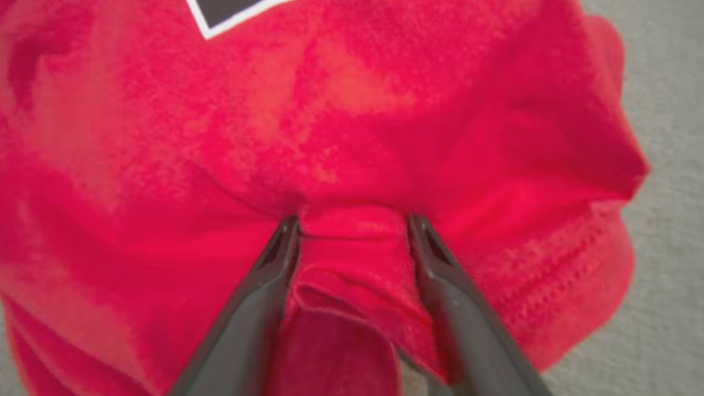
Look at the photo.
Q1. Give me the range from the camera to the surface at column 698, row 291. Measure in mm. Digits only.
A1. 85

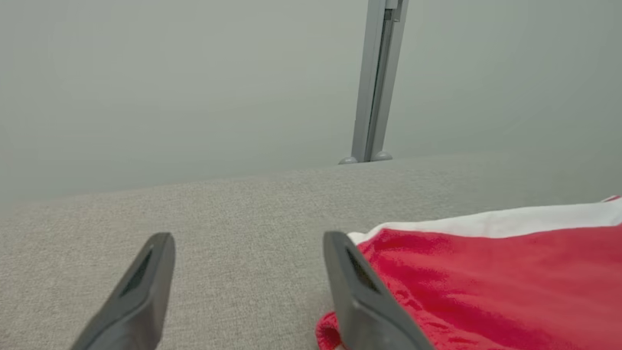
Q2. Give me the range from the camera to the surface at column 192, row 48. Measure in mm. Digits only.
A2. 574

